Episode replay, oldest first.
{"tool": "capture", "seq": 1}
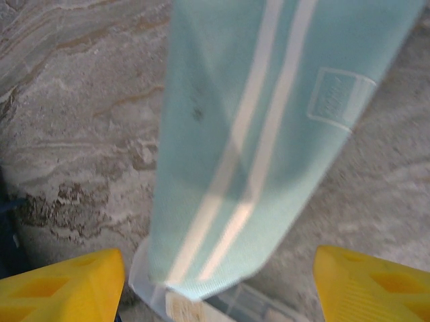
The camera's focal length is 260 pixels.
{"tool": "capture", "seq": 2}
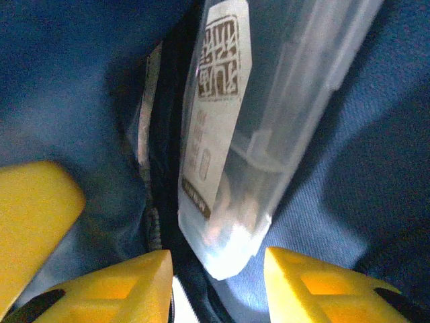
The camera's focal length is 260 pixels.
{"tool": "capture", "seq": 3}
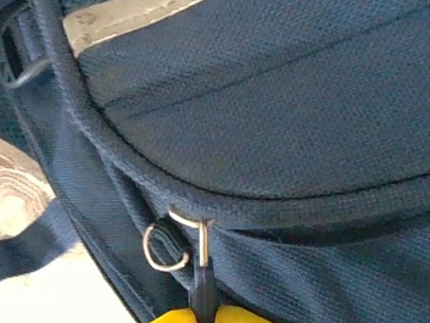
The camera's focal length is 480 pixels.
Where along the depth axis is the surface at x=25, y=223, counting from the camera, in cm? 24.8 centimetres.
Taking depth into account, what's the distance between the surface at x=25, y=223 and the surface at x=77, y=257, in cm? 3.6 centimetres.
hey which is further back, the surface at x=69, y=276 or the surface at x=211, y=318 The surface at x=69, y=276.
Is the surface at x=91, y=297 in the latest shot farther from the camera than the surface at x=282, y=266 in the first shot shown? Yes.
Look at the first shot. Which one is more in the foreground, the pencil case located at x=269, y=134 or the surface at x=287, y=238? The pencil case located at x=269, y=134.
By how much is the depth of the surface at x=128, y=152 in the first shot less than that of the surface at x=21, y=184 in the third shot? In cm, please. 6.6 centimetres.
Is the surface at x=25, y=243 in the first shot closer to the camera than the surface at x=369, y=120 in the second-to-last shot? No.
